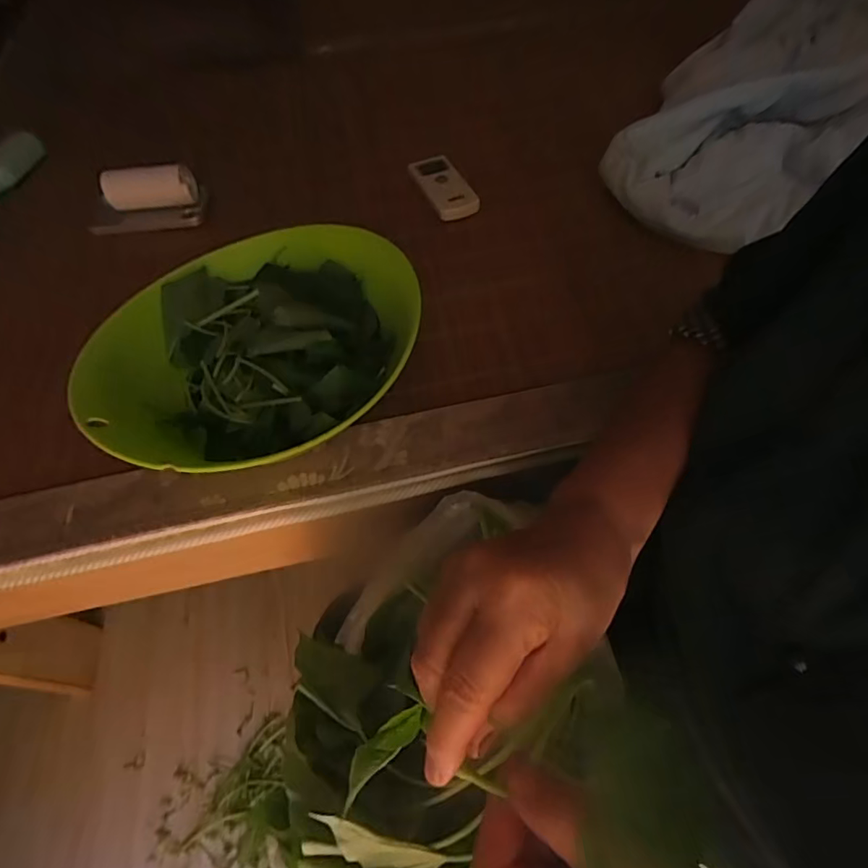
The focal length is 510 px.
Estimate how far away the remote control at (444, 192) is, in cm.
67.9
